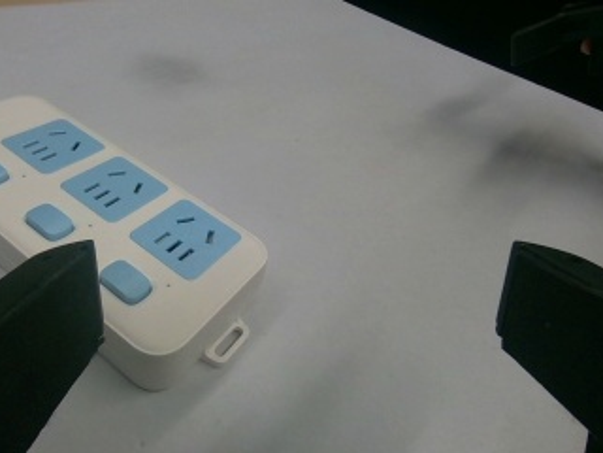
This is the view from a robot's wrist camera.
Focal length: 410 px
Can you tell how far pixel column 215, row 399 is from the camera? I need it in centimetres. 15.2
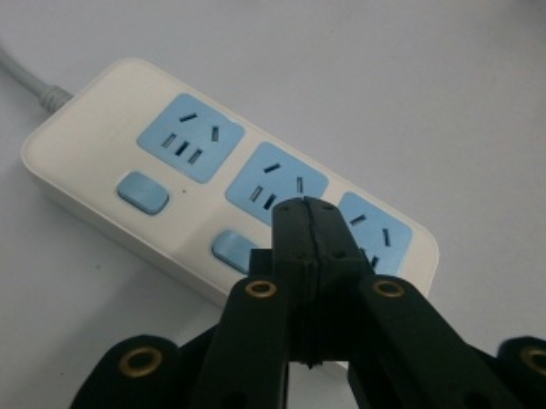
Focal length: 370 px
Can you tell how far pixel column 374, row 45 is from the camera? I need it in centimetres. 24.7
